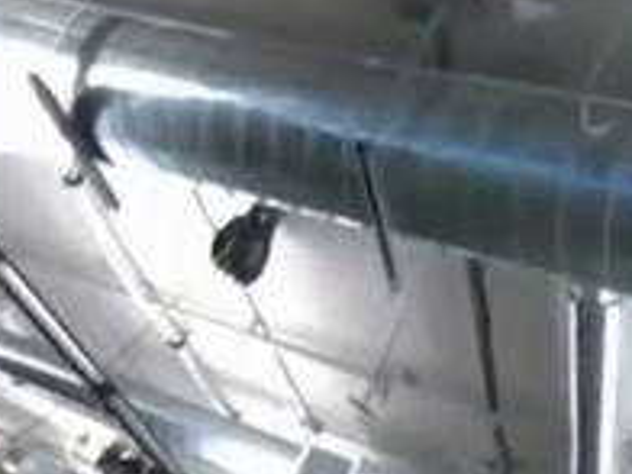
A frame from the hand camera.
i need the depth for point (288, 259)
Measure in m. 3.58
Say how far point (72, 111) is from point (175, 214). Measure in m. 0.77
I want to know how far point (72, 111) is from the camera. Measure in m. 2.89
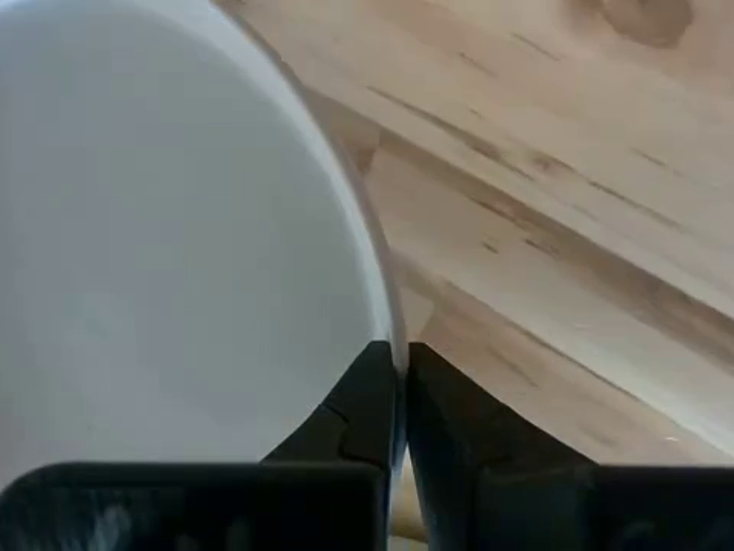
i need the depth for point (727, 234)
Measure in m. 0.15
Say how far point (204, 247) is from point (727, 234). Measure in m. 0.15
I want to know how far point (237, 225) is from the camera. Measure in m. 0.12
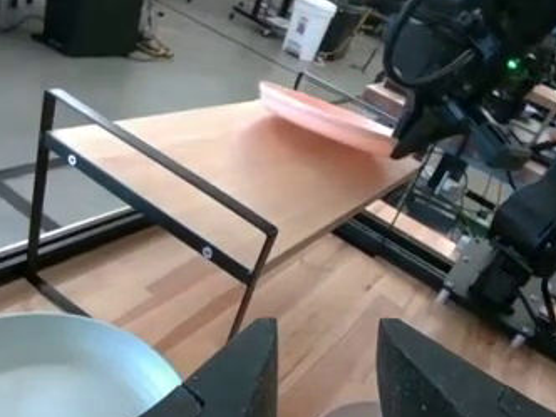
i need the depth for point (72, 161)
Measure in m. 0.40
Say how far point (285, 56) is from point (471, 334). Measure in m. 4.65
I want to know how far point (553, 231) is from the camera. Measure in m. 0.63
